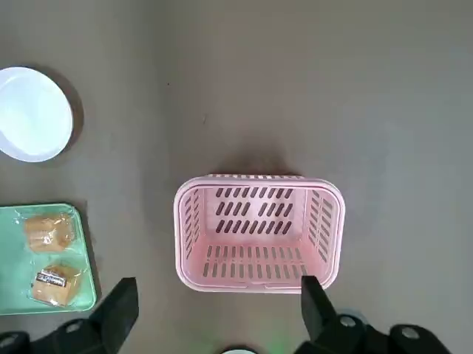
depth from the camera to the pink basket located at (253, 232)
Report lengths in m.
About 0.630 m from the camera.
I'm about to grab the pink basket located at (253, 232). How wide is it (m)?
It measures about 0.274 m.
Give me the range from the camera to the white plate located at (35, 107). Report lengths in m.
Around 0.572 m.
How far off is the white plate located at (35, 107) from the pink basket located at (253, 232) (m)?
It's about 0.520 m.
